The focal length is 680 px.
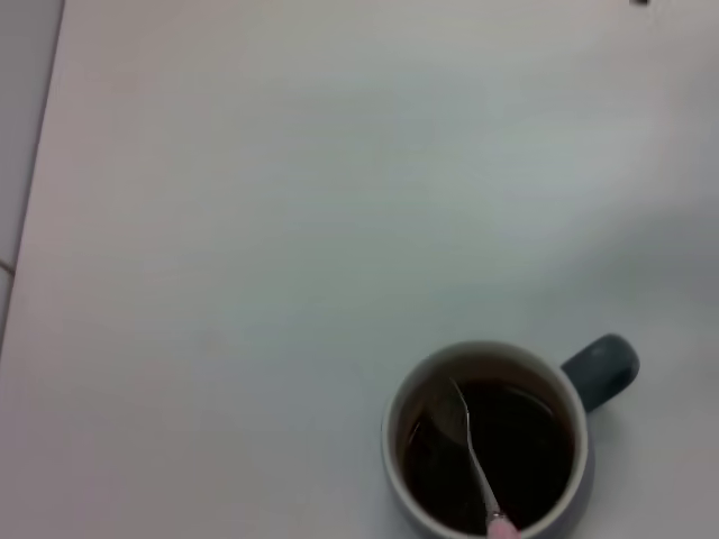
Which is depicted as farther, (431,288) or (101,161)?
(101,161)

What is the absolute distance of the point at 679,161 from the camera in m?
0.386

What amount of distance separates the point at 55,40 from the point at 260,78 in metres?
0.186

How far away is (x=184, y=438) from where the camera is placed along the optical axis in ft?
1.269

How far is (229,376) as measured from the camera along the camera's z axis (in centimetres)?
39.5

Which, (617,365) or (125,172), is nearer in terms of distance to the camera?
(617,365)

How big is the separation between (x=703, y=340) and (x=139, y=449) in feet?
1.002

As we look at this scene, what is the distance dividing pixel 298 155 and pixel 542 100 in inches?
6.12

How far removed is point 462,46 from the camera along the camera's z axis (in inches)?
17.66

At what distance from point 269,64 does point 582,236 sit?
245 mm

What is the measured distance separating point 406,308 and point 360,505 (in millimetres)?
109

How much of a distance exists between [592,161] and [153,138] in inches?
11.37

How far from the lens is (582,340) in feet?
1.172

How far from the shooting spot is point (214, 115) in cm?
47.4

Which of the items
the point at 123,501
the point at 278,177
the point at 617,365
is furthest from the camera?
the point at 278,177

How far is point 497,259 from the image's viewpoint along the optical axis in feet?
1.267

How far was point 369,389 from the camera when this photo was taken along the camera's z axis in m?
0.374

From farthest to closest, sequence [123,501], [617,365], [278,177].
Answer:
1. [278,177]
2. [123,501]
3. [617,365]

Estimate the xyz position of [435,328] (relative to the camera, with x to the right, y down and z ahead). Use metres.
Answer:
(0.046, 0.031, 0.379)

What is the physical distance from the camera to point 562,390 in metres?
0.272

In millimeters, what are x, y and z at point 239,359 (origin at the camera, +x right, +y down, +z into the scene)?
(-65, 51, 398)

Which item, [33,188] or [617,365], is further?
[33,188]

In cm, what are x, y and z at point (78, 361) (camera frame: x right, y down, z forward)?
(-16.7, 5.4, 42.2)
